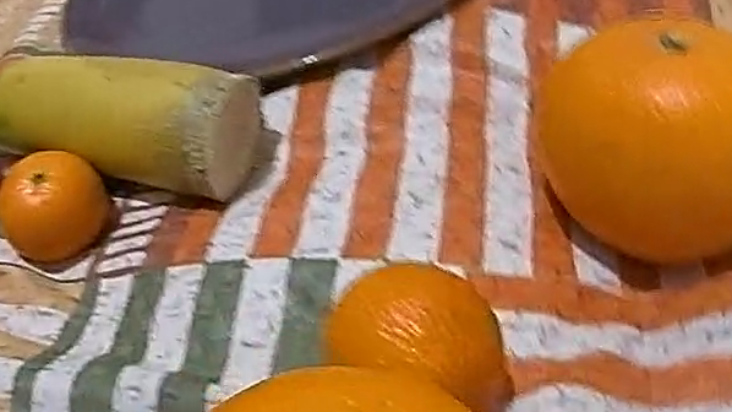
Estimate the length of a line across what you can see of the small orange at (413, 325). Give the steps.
Real size ≈ 3.5 cm
Edges: (340, 298), (508, 362)
Apparent size = sqrt((508 - 340)^2 + (362 - 298)^2) = 180 px
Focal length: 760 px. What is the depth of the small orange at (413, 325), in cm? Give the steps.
Depth = focal length * real size / apparent size = 760 * 3.5 / 180 = 14.8 cm
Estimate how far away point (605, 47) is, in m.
0.169
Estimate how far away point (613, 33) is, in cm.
17.0
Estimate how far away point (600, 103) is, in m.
0.162
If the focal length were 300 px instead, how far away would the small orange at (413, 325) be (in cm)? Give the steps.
Depth = focal length * real size / apparent size = 300 * 3.5 / 180 = 5.8 cm
